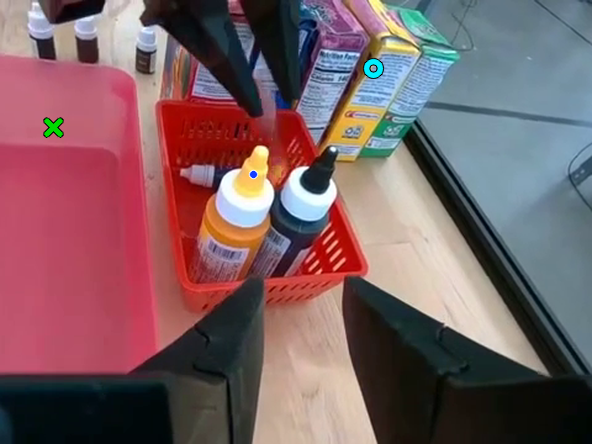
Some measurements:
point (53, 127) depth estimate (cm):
28
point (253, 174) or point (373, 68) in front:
point (253, 174)
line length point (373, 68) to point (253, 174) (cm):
18
